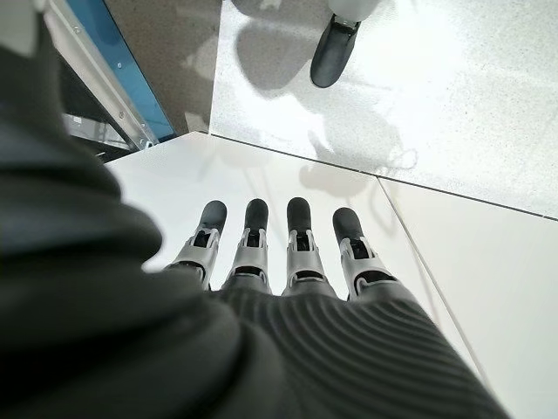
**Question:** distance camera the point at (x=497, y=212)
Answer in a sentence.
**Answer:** Seen from the camera, the point at (x=497, y=212) lies at a depth of 47.0 centimetres.

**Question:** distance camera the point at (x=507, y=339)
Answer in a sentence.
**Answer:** Seen from the camera, the point at (x=507, y=339) lies at a depth of 21.2 centimetres.

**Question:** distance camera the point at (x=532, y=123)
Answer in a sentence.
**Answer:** Seen from the camera, the point at (x=532, y=123) lies at a depth of 50.4 centimetres.

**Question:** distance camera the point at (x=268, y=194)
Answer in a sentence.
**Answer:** Seen from the camera, the point at (x=268, y=194) lies at a depth of 37.7 centimetres.

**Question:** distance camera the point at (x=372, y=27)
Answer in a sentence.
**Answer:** Seen from the camera, the point at (x=372, y=27) lies at a depth of 50.0 centimetres.

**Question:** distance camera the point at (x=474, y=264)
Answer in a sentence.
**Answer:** Seen from the camera, the point at (x=474, y=264) lies at a depth of 30.7 centimetres.

